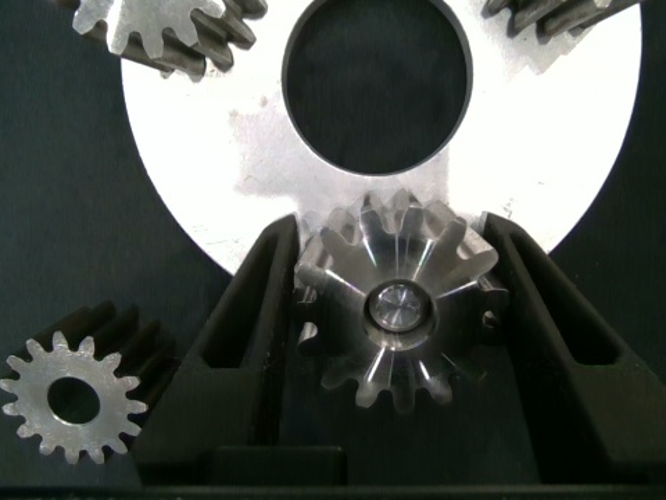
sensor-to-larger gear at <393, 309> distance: 10 cm.
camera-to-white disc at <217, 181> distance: 12 cm.
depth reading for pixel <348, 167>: 13 cm.
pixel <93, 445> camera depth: 13 cm.
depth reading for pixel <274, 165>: 12 cm.
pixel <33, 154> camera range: 14 cm.
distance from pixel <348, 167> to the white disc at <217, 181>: 4 cm.
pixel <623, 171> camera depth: 13 cm.
